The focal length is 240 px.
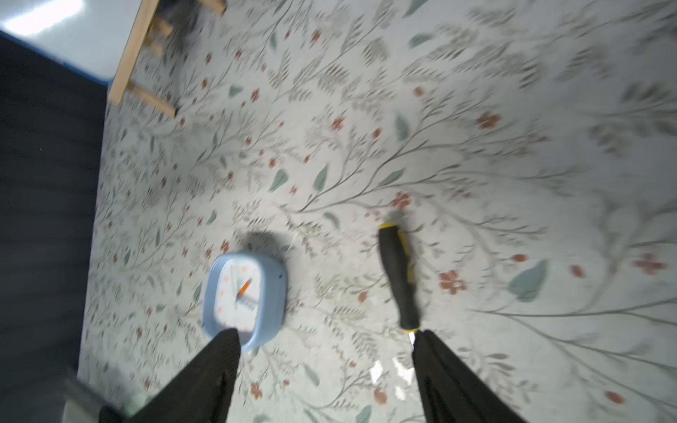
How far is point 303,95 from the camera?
0.29 m

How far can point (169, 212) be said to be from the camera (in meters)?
0.42

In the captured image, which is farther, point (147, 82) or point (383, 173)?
point (147, 82)

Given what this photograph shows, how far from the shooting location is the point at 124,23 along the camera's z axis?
0.33 meters

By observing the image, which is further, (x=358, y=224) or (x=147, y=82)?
(x=147, y=82)

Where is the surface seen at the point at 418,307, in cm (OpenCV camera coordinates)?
(8.0, 8.3, 21.0)

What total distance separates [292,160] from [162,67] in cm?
40.7

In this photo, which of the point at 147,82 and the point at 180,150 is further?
the point at 147,82

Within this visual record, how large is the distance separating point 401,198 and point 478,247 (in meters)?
0.07

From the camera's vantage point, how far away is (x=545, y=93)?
181mm

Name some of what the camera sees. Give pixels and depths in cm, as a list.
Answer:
- screwdriver [399,279]: 19.7 cm
- alarm [244,293]: 28.4 cm

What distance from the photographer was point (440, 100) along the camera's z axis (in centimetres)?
21.7

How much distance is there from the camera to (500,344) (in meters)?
0.18

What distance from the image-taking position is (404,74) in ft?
0.77

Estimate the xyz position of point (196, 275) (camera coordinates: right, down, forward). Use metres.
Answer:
(-0.200, 0.097, 0.362)

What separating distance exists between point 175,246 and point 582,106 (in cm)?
51.2

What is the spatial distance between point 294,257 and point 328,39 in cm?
24.5

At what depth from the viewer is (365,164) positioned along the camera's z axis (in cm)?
24.7
